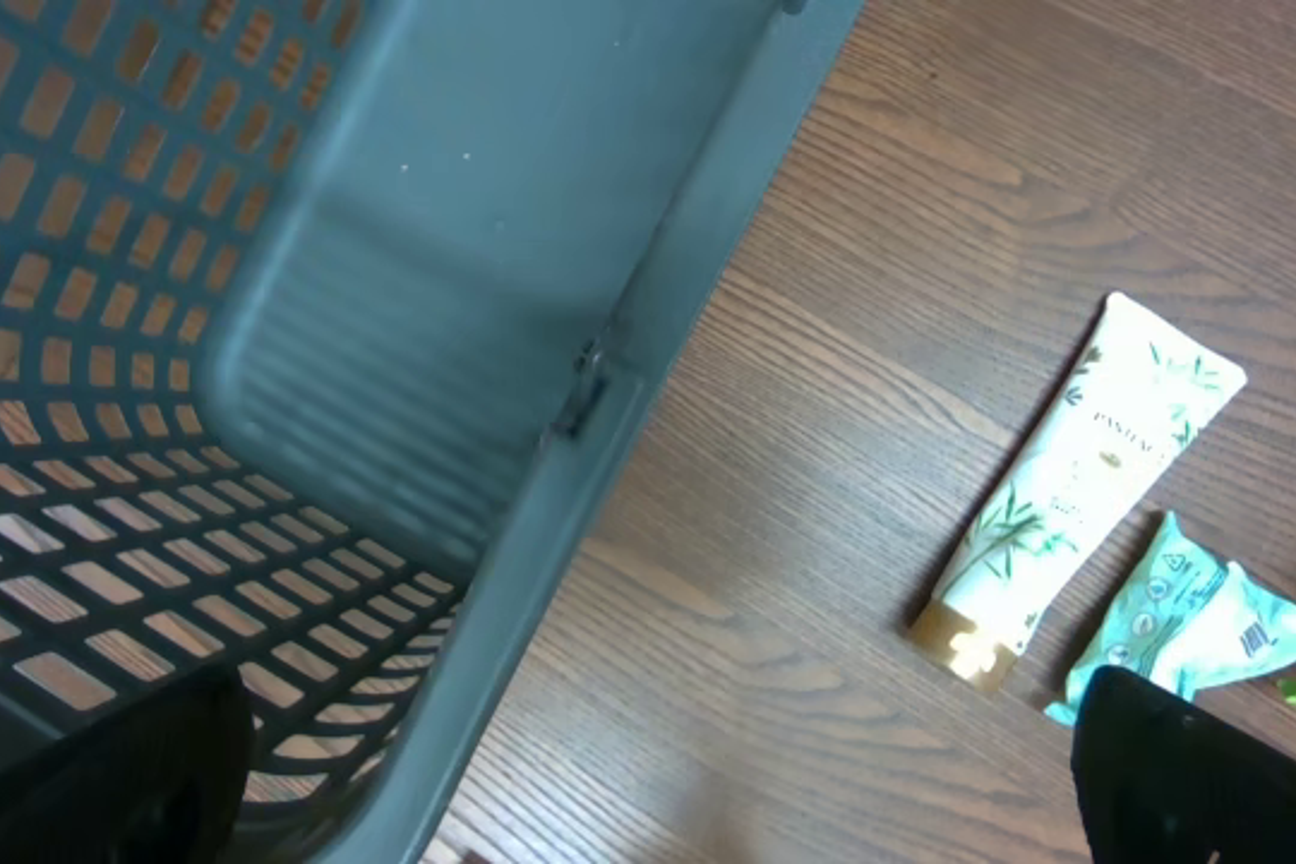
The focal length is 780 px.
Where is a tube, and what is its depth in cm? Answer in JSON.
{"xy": [1153, 385], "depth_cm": 39.1}
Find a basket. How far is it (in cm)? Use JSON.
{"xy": [308, 238], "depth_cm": 46.4}
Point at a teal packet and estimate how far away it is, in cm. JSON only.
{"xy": [1201, 627], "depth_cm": 36.6}
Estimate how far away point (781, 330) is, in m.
0.432
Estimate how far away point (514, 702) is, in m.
0.444
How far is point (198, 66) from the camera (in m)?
0.364
